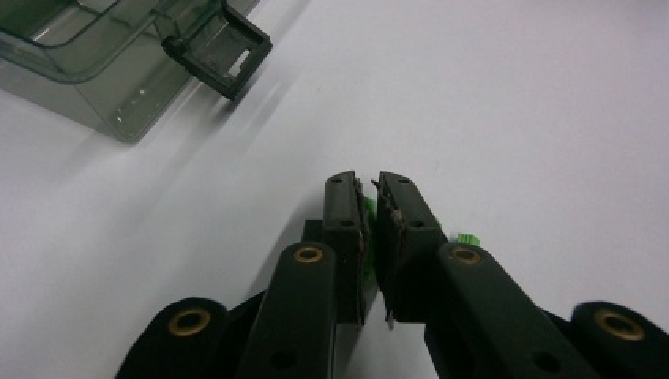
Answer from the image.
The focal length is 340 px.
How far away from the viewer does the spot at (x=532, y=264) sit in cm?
11.3
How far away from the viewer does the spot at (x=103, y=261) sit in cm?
9.9
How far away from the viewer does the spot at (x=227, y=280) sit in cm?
10.1
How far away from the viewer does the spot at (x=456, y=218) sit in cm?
11.7
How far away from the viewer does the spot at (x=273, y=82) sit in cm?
13.5
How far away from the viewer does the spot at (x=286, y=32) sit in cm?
14.7
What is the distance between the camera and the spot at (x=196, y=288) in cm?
9.9
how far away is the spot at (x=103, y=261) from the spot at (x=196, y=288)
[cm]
2.9
